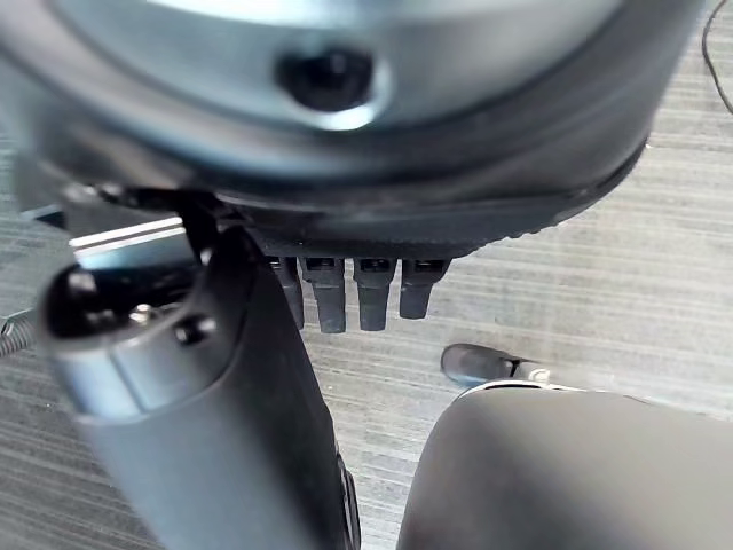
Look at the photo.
- farther target (pixel <591, 159>, pixel <387, 252>): Pixel <387, 252>.
- distance pixel <116, 189> to pixel <640, 434>: 13.0cm.
- Euclidean pixel <260, 511>–pixel <387, 252>: 6.5cm.
